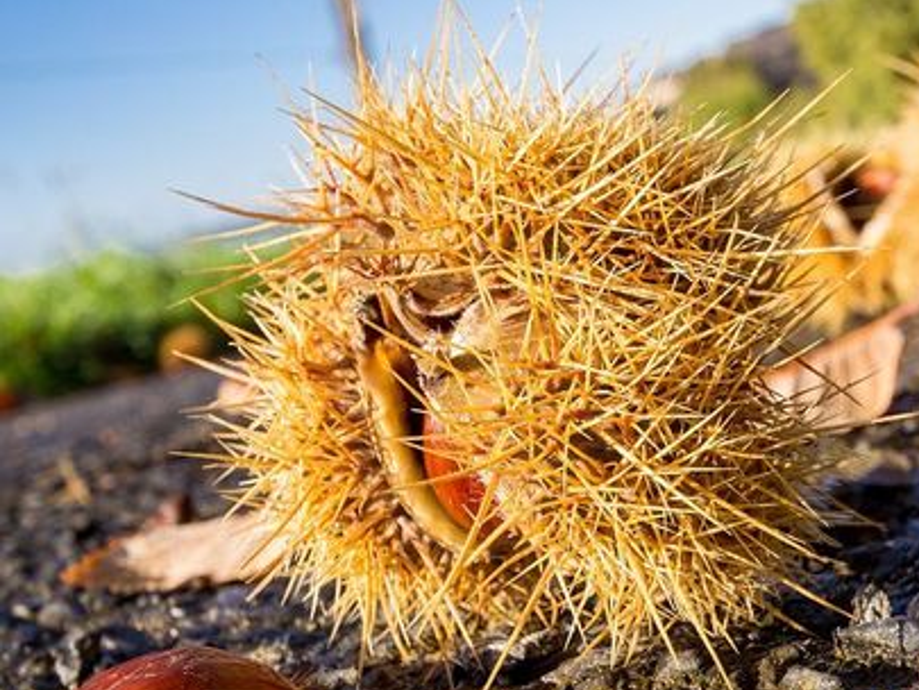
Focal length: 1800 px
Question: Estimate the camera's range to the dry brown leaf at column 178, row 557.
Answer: 10.5 inches.

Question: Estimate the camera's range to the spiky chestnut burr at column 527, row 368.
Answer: 7.5 inches.

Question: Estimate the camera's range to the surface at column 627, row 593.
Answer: 7.8 inches.

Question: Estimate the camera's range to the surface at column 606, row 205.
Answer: 7.7 inches.

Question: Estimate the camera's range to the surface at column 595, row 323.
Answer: 7.5 inches.

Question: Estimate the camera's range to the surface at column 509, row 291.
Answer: 7.7 inches.

